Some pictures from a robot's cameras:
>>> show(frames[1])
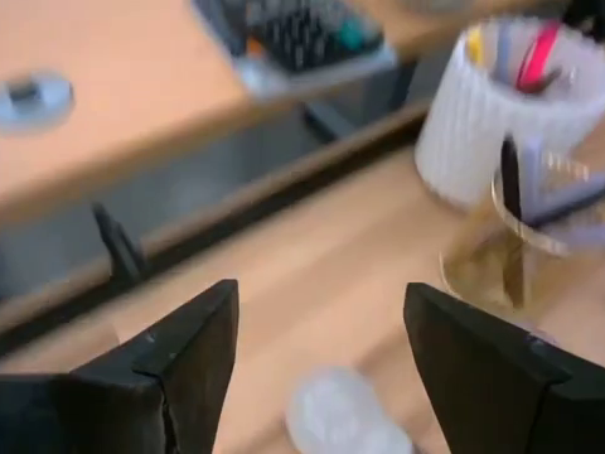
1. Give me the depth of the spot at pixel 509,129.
Around 30.5 cm.
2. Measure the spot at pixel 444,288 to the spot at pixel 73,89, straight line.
Around 37.5 cm.
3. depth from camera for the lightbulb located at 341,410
Around 22.8 cm.
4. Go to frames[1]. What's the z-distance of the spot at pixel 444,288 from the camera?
Around 34.3 cm.
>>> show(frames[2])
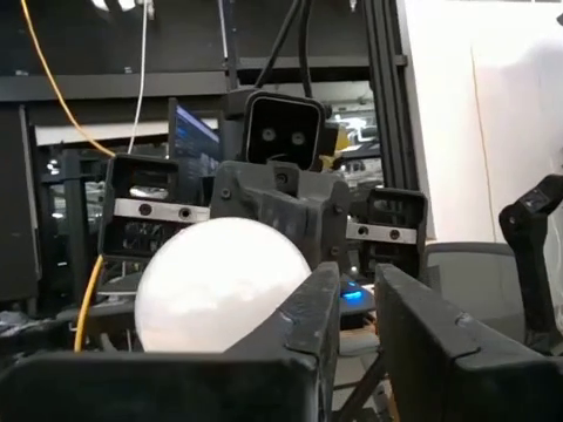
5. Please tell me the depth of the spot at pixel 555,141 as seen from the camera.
Around 274.5 cm.
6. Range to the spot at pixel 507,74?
Around 269.8 cm.
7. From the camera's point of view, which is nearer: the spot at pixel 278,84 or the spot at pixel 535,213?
The spot at pixel 535,213.
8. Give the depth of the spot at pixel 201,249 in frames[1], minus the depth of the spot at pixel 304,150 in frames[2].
10.8 cm.
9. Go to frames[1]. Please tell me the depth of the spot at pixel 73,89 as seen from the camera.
Around 36.5 cm.
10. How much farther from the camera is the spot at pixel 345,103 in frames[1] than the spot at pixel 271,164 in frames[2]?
22.6 cm.
